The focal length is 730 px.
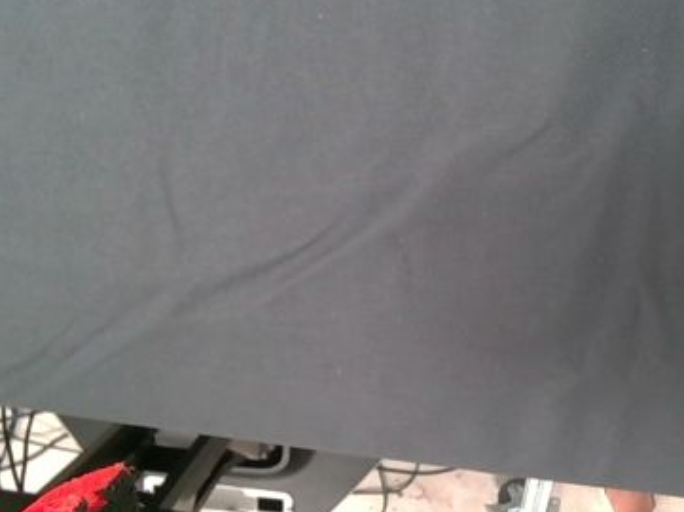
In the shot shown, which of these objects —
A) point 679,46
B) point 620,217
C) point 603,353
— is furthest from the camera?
point 603,353

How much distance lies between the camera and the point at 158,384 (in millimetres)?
284

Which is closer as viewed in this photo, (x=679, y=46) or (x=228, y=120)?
(x=679, y=46)

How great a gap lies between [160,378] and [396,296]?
0.097 m

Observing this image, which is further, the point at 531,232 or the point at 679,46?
the point at 531,232

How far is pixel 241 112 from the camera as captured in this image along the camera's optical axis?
23.8cm

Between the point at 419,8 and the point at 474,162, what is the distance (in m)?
0.049

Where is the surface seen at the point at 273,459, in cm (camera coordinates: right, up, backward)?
(-9.2, -27.7, -98.9)

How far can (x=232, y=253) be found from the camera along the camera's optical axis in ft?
0.847

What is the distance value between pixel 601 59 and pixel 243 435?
0.189m

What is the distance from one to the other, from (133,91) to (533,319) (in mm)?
151

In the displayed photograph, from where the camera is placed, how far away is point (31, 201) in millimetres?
260

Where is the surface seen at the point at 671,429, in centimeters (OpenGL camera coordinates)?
(12.6, -6.6, -26.3)

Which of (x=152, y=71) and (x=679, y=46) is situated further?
(x=152, y=71)

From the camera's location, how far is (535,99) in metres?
0.223

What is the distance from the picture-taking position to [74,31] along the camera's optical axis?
23.4 centimetres

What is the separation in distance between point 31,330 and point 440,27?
18.2 centimetres

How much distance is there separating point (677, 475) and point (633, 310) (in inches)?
3.09

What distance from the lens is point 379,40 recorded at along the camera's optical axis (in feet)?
0.732

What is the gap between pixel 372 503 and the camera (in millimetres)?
1501

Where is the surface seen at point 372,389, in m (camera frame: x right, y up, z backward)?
(0.012, -0.050, -0.274)

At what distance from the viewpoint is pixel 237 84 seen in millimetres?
234

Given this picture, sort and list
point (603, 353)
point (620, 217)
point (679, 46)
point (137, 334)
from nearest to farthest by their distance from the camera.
point (679, 46)
point (620, 217)
point (603, 353)
point (137, 334)
